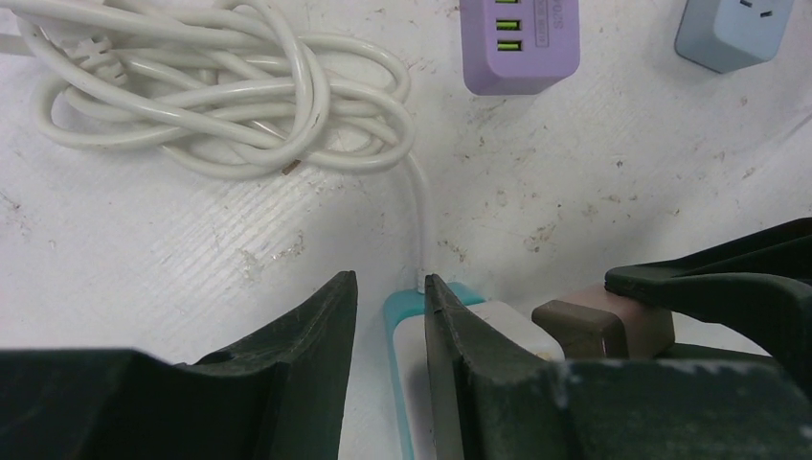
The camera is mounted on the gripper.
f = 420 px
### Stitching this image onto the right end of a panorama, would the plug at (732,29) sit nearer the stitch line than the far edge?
No.

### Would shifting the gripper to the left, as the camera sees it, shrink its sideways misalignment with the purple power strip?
No.

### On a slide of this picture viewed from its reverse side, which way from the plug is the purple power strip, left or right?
Right.

